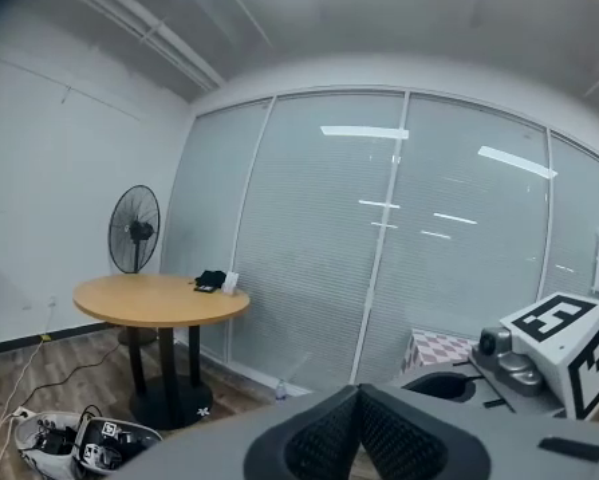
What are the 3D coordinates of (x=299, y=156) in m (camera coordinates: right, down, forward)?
(-0.016, -0.612, 1.490)

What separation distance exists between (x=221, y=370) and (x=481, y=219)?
2.217 meters

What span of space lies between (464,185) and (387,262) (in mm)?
685

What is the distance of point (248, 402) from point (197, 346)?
1.706 feet

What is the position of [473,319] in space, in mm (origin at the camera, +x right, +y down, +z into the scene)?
(998, 438, 824)

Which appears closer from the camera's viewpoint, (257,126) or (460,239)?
(460,239)

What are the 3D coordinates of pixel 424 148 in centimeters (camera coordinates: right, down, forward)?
(75.1, -62.9, 111.2)

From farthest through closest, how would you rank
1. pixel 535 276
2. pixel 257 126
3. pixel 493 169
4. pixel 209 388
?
pixel 257 126
pixel 209 388
pixel 493 169
pixel 535 276

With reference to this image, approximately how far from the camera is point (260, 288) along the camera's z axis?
58.29 inches

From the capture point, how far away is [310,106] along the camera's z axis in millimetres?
1535

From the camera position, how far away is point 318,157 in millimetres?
1421

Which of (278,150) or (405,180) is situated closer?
(405,180)

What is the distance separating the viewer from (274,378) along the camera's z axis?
1.345 meters

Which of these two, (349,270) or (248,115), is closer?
(349,270)

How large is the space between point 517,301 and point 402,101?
1555mm

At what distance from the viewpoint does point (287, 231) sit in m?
1.439

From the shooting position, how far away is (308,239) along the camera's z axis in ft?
4.458

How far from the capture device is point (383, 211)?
1166 mm

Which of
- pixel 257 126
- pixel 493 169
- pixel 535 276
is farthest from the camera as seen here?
pixel 257 126

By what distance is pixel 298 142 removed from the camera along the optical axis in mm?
1517

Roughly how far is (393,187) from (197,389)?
1.907 meters

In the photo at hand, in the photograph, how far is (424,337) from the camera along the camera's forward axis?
2.668ft

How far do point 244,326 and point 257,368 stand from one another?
1.139ft
